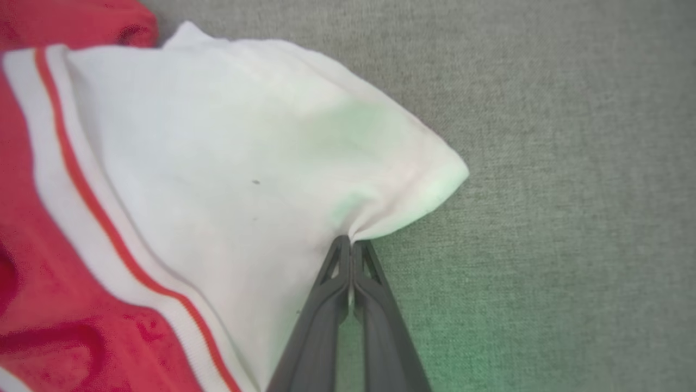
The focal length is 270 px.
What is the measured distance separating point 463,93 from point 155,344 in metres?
0.142

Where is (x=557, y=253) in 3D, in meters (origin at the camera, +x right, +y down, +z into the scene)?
(0.076, 0.021, 0.095)

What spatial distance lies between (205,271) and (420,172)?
81 mm

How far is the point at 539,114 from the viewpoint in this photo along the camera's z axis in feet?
0.326

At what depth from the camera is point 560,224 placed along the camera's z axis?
0.095 m

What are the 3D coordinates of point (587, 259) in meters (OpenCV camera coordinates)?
(0.087, 0.023, 0.094)

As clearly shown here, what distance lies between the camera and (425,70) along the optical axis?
0.338 ft

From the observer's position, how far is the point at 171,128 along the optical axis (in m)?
0.092

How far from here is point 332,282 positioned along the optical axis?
2.89 inches

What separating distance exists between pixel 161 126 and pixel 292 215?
2.17 inches

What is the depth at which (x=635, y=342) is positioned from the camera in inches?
3.60

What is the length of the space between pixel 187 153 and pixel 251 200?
0.027 meters

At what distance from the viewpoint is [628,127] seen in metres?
0.098

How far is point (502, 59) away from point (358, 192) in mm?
78

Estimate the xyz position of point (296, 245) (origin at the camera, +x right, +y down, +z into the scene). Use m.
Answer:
(-0.017, 0.017, 0.092)

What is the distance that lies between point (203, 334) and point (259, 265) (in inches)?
1.15

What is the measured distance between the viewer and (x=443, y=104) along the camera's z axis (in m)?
0.101

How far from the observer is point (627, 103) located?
9.9 centimetres
